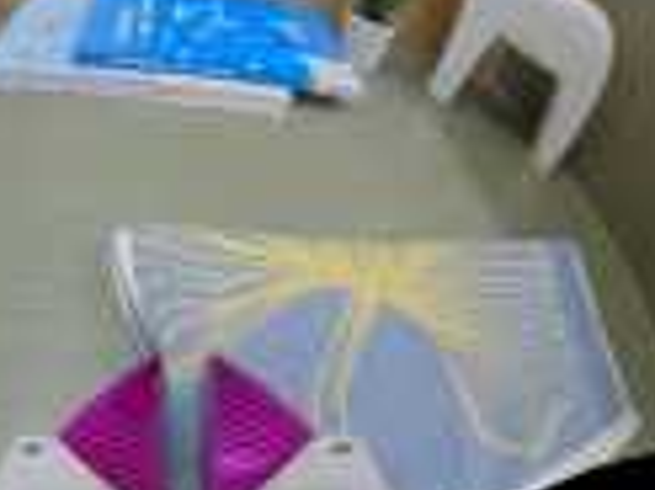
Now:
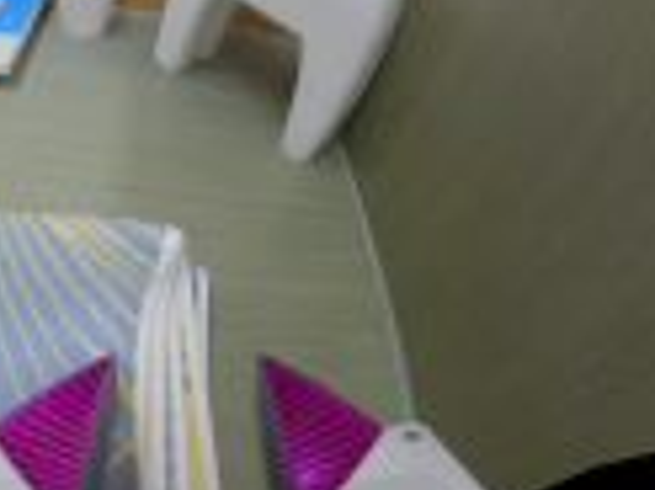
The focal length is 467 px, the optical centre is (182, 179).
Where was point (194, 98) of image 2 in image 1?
[470, 125]
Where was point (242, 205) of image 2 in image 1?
[540, 205]
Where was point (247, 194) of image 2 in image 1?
[538, 198]
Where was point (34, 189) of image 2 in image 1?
[434, 201]
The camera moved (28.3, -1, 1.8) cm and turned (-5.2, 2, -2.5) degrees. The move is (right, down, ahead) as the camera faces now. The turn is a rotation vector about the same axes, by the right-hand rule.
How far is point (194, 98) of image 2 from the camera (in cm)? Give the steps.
Match in image 1: (470, 125)
Lens distortion: too large to triangulate
Depth by eye ≈ 41.1 cm
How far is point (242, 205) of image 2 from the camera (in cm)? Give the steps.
Match in image 1: (540, 205)
Lens distortion: too large to triangulate
Depth by eye ≈ 33.9 cm
